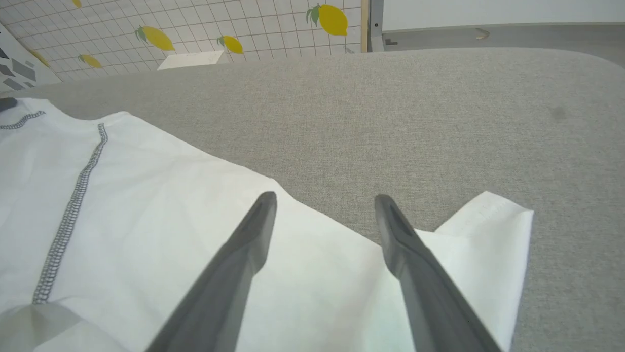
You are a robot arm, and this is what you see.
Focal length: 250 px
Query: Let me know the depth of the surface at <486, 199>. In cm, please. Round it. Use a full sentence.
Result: Judging by eye, the surface at <486, 199> is 17 cm from the camera.
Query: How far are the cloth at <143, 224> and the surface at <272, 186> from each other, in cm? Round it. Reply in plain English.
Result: Straight-line distance, the cloth at <143, 224> to the surface at <272, 186>: 10 cm.
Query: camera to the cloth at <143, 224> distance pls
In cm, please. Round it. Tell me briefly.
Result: The cloth at <143, 224> sits 19 cm from the camera.
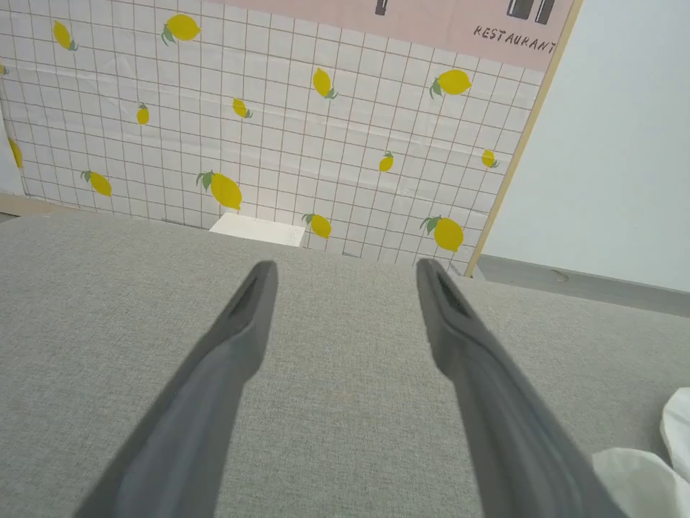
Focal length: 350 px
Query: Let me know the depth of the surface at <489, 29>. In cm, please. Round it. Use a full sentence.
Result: Judging by eye, the surface at <489, 29> is 70 cm from the camera.
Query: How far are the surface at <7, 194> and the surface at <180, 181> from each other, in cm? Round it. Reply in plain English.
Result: Straight-line distance, the surface at <7, 194> to the surface at <180, 181>: 53 cm.
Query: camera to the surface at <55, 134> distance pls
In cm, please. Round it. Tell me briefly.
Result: The surface at <55, 134> sits 84 cm from the camera.
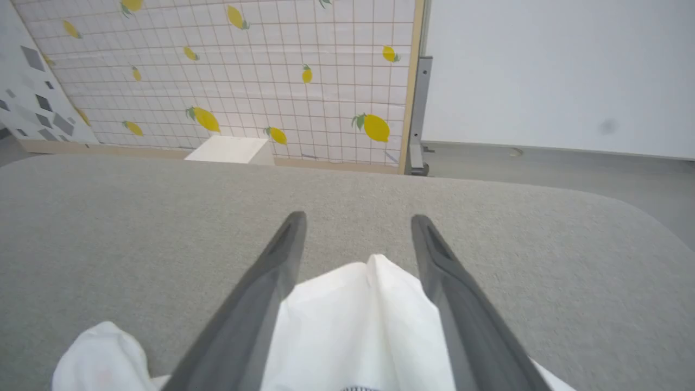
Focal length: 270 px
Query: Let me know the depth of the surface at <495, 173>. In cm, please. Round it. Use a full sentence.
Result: Judging by eye, the surface at <495, 173> is 101 cm from the camera.
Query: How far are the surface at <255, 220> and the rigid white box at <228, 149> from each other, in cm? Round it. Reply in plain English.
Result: Straight-line distance, the surface at <255, 220> to the rigid white box at <228, 149>: 69 cm.
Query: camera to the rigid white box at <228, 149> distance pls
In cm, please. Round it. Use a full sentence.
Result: The rigid white box at <228, 149> sits 89 cm from the camera.
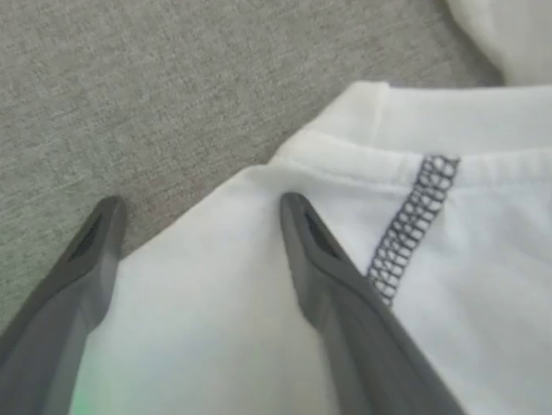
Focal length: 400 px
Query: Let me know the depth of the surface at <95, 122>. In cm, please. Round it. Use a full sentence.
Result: Judging by eye, the surface at <95, 122> is 9 cm from the camera.
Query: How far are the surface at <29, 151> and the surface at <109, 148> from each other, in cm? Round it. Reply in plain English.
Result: Straight-line distance, the surface at <29, 151> to the surface at <109, 148>: 2 cm.
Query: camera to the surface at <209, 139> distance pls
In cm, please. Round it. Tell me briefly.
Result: The surface at <209, 139> sits 9 cm from the camera.
